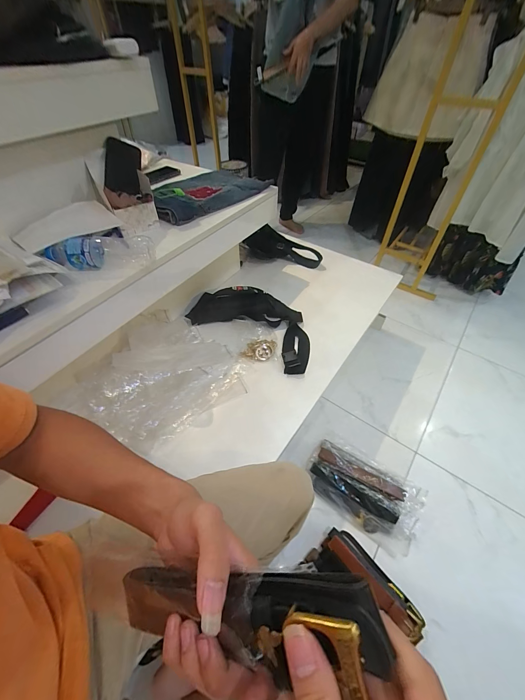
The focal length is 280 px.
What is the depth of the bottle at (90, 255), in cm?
60.8
